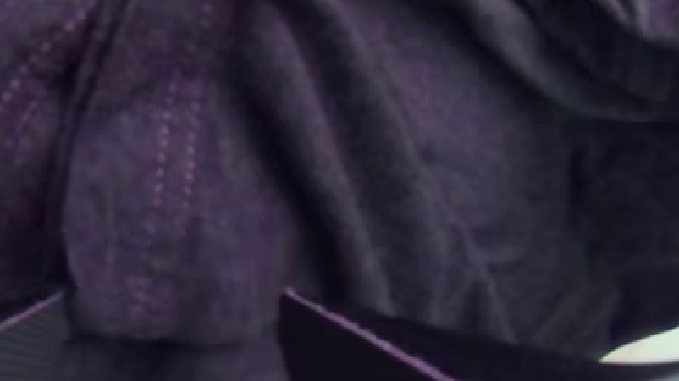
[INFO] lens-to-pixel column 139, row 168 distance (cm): 12
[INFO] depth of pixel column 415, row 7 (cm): 18
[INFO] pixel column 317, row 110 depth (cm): 15
